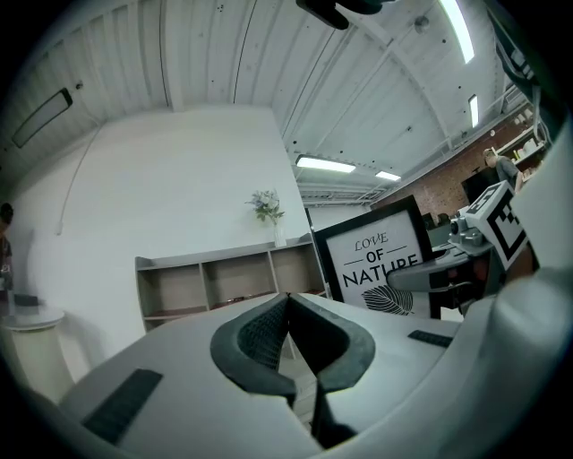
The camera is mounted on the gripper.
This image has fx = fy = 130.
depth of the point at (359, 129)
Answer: approx. 186.4cm
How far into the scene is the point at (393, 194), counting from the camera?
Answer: approx. 406.6cm
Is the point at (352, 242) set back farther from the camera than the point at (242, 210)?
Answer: no
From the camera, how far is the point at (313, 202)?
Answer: approx. 402.4cm
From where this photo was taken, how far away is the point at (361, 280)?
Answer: approx. 17.5cm
